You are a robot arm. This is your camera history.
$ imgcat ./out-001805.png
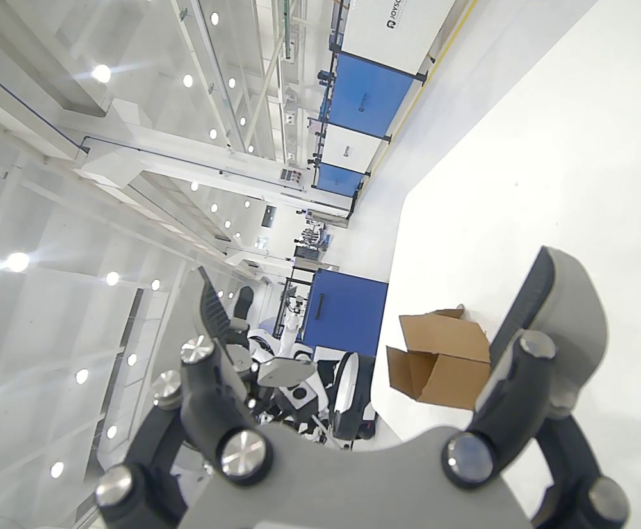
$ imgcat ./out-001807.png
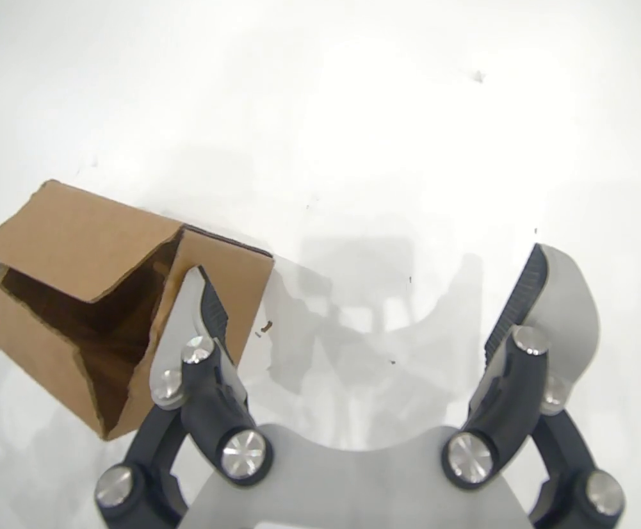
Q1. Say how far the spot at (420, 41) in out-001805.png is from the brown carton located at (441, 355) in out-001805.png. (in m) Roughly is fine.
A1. 3.9 m.

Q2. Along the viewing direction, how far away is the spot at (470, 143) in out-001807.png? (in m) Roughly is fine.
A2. 0.2 m.

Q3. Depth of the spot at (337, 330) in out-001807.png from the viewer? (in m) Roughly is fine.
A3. 0.2 m.

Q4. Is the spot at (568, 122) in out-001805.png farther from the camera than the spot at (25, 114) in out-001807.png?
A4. Yes.

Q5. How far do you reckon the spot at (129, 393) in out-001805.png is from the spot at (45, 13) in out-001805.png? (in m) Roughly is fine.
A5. 5.8 m.

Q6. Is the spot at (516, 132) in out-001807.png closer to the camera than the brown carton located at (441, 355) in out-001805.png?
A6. Yes.

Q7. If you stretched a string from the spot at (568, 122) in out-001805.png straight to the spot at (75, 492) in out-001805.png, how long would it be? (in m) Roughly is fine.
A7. 7.5 m.

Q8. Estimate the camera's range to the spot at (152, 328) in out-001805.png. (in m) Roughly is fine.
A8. 6.3 m.

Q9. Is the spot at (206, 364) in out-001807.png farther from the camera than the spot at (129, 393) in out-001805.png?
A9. No.

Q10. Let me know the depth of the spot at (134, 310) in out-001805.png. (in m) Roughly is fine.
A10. 6.0 m.

